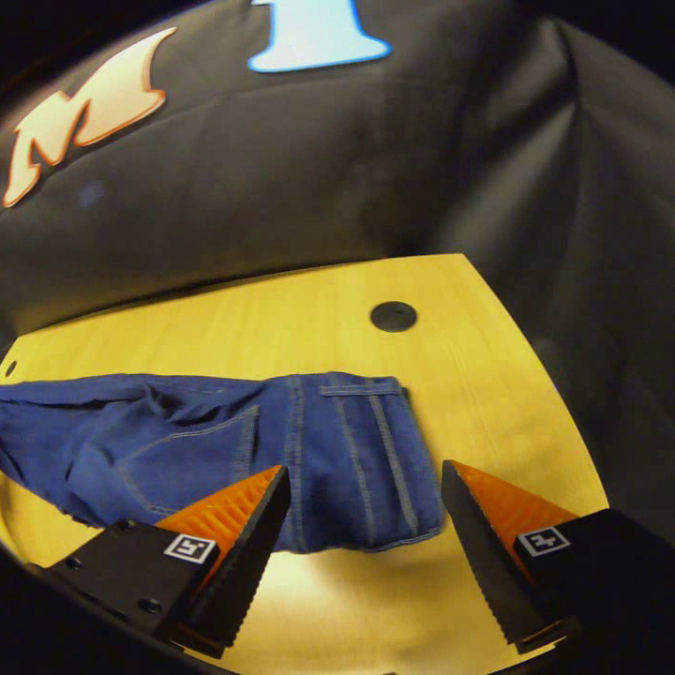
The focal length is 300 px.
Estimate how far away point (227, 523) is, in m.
0.084
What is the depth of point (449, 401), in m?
0.252
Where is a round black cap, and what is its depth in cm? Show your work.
Pixel: (393, 316)
Edge pixels: (370, 316), (417, 316)
Apparent size = 417 - 370 = 47 px
Real size ≈ 5.3 cm
Depth = focal length · real size / apparent size = 300 · 5.3 / 47 = 33.8 cm
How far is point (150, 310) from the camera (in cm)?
39.8
